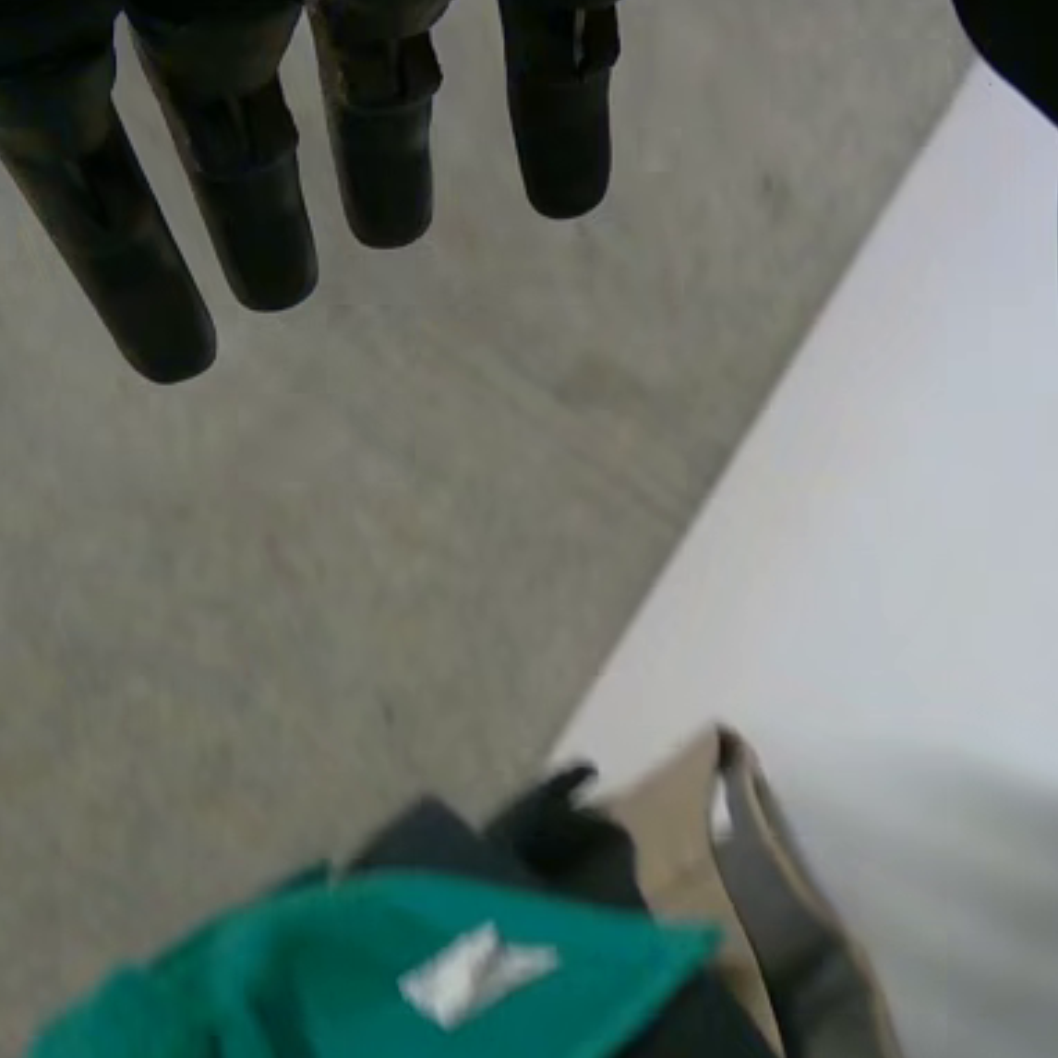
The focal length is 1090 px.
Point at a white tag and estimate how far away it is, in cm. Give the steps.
Pixel: (469, 979)
Edge pixels: (415, 1006), (520, 945)
Size in pixels = √((520 − 415)² + (1006 − 945)²) = 121 px
Actual size ≈ 3.6 cm
Depth = focal length × actual size ÷ size in pixels = 1090 × 3.6 ÷ 121 = 32.4 cm
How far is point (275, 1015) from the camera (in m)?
0.303
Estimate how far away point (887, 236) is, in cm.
70.0
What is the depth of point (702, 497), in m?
0.713
